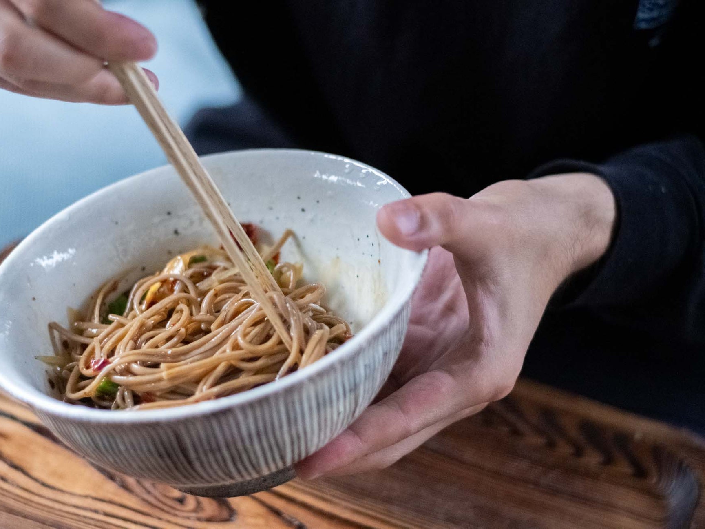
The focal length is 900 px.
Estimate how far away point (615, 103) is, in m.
0.49
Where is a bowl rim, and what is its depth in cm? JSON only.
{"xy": [205, 406], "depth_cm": 27.3}
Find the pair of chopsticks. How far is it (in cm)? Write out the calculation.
Location: (203, 188)
Endpoints: (124, 64), (291, 343)
Size in the image = sqrt((291 - 124)^2 + (343 - 64)^2) = 325 px
True size: about 11.8 cm
Depth = focal length * true size / size in the image = 900 * 11.8 / 325 = 32.7 cm
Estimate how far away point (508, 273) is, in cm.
35.7
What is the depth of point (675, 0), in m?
0.46
